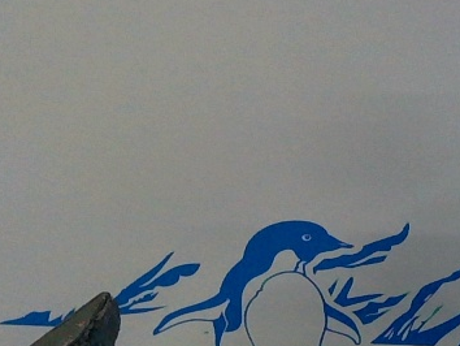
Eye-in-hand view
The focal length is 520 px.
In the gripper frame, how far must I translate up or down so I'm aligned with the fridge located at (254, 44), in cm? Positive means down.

-2.4

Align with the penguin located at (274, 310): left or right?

left

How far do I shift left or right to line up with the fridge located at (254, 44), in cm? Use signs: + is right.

-1.8

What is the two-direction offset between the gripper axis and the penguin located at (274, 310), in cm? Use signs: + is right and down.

[-1.0, 10.5]

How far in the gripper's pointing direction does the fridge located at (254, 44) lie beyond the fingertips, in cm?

12.3

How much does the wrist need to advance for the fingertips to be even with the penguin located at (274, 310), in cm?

12.2

